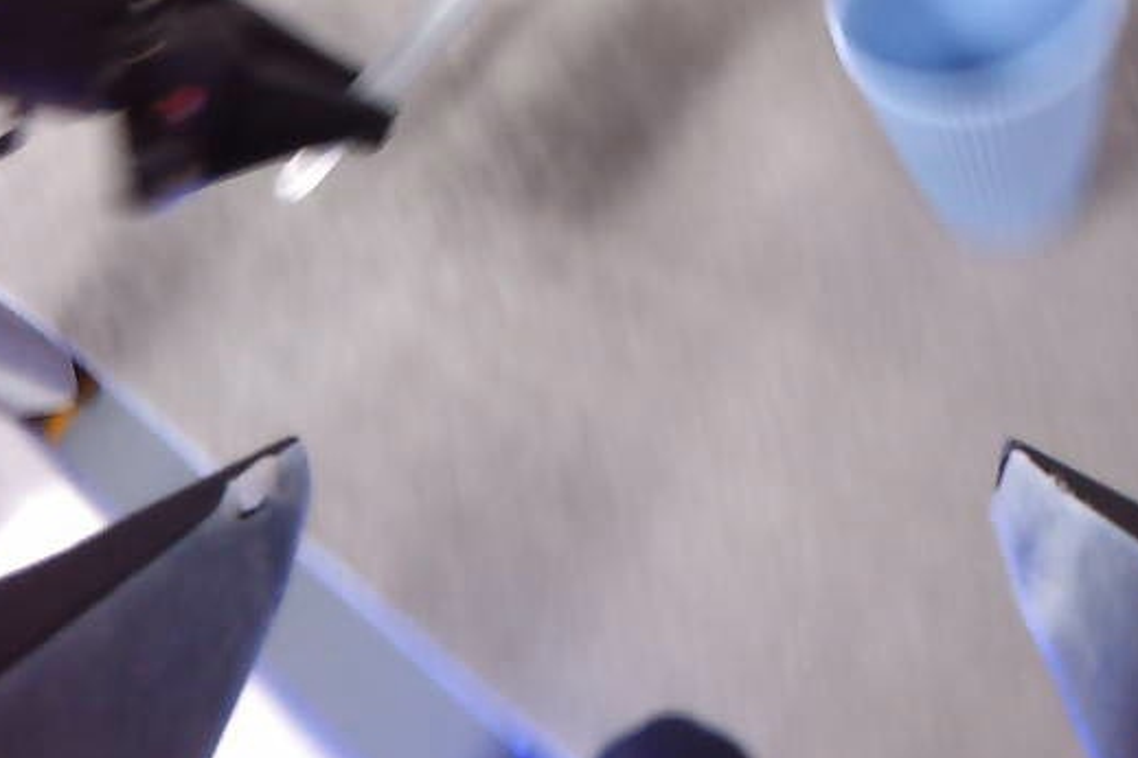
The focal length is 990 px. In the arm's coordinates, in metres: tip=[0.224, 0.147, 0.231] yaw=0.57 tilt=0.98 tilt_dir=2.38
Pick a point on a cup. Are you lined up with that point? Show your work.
Cup: pixel (981, 36)
Spot straight below the gripper: (884, 719)
Gap right in the picture ≈ 0.067 m
Gap up in the picture ≈ 0.195 m
Picture right, in the arm's axes = (cos(yaw), sin(yaw)) = (cos(0.57), sin(0.57)) = (0.842, 0.540)
Picture up, in the arm's axes = (-sin(yaw), cos(yaw)) = (-0.540, 0.842)
Move = gap right · picture right + gap up · picture up = 0.067 · (0.842, 0.540) + 0.195 · (-0.540, 0.842) = (-0.049, 0.200) m
Target = tip + move = (0.224, 0.147) + (-0.049, 0.200) = (0.175, 0.347) m
Distance to move = √((-0.049)² + 0.200²) = 0.206 m
Lined up (within 0.02 m)? 0.206 ≥ 0.02, so no
